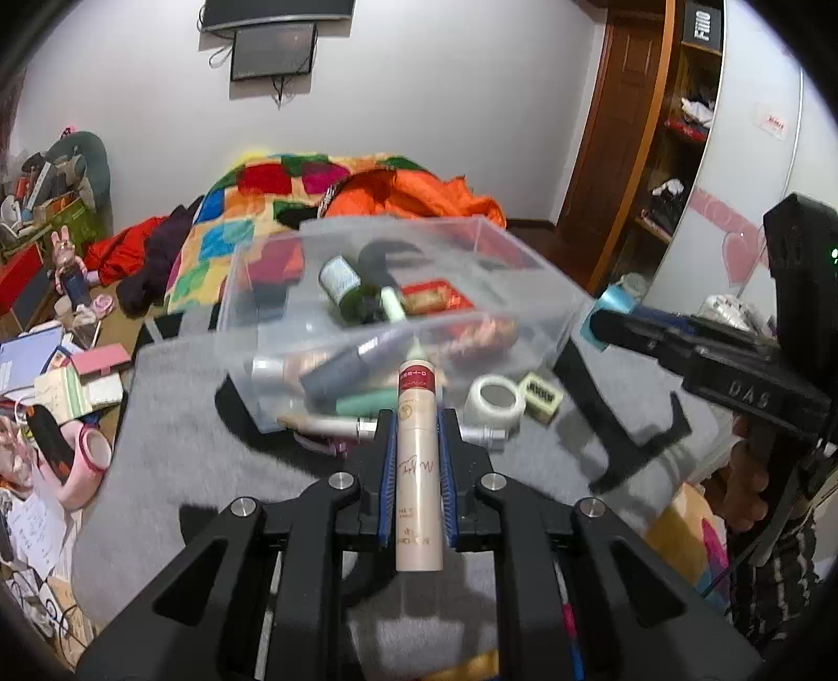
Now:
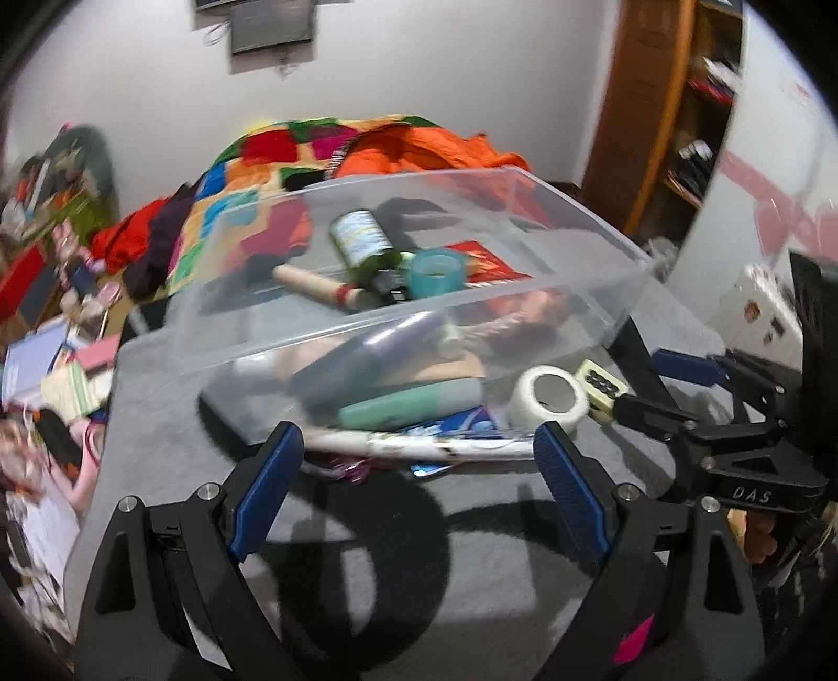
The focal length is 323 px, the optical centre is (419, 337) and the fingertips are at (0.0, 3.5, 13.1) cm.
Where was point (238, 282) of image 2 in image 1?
[249, 302]
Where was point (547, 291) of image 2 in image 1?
[497, 320]
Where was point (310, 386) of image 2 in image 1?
[314, 382]
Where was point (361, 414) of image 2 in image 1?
[351, 407]
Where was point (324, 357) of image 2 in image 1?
[323, 361]
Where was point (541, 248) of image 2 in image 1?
[499, 285]
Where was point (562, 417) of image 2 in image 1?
[502, 415]
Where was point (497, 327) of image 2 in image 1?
[457, 347]
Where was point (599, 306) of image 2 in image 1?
[544, 333]
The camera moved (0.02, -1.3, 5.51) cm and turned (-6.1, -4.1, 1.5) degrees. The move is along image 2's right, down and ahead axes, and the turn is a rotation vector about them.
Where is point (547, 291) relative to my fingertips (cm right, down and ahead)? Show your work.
Match in image 1: (497, 320)
Lens distortion: too large to triangulate
Depth ~ 13.9 cm
Right of the camera ~ 5.9 cm
Down from the camera ~ -2.1 cm
From the fingertips = (right, down, depth) - fingertips = (5.9, -2.1, 13.9) - (0.0, 3.5, 13.1) = (5.9, -5.6, 0.8) cm
Between the fingers? no
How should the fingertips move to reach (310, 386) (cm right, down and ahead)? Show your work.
Match in image 1: (314, 382)
Lens distortion: small
With the camera's turn undone = (314, 382) rotated by (6.1, 4.1, -1.5) degrees = (341, 349)
Shift in y = 349 - 386 = -37 px
Pixels from centre = 349 - 337 = 12 px
Depth = (focal length * move down - pixels from centre * move ahead) / shift = (323 * (-1.3) - 12 * 5.51) / (-37) = (-419.9 - 66.12) / (-37) = -486.02 / (-37) = 13.1 cm
Right of the camera ~ -4.7 cm
Down from the camera ~ 2.1 cm
From the fingertips = (right, down, depth) - fingertips = (-4.7, 2.1, 13.1) - (0.0, 3.5, 13.1) = (-4.7, -1.4, 0.0) cm
Between the fingers? maybe
